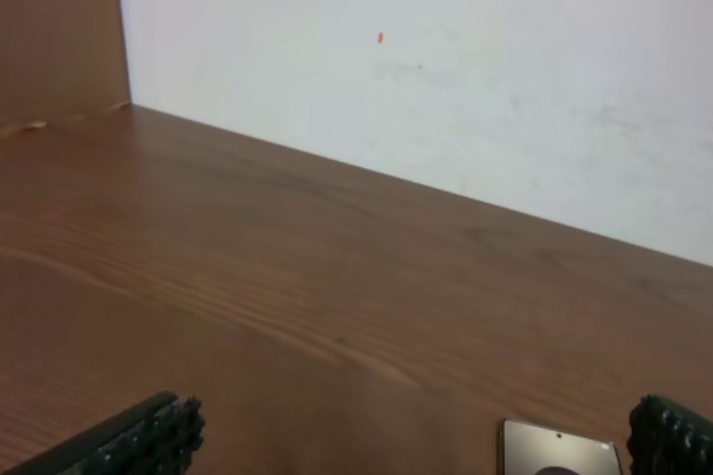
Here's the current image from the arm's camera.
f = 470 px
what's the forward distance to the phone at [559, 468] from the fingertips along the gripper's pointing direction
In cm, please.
12.5cm
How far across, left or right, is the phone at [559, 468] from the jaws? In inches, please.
3.5in to the right
